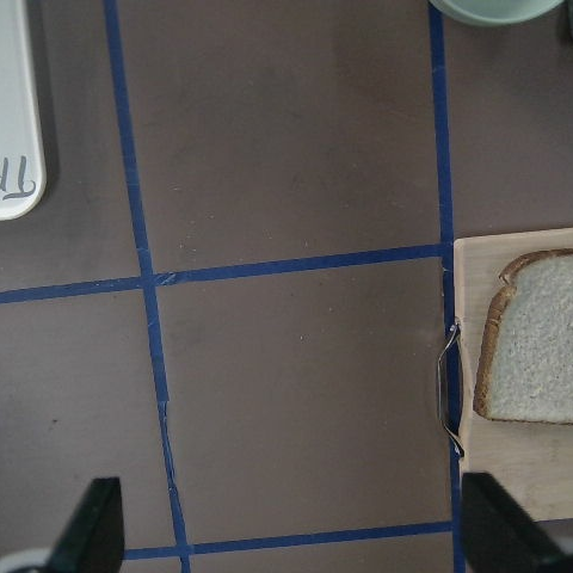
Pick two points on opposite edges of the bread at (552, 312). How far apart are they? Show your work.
Actual size ≈ 13.2 cm
Edge pixels: (546, 421), (556, 249)
Size in the image = √((556 − 546)² + (421 − 249)²) = 172 px
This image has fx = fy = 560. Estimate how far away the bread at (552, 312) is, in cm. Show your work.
Depth = focal length × actual size / size in the image = 560 × 13.2 / 172 = 43.0 cm
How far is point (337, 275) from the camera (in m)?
0.436
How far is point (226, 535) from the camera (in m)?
0.477
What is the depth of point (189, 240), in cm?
43.5
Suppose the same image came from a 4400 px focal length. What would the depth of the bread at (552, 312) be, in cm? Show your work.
Depth = focal length × actual size / size in the image = 4400 × 13.2 / 172 = 337.7 cm
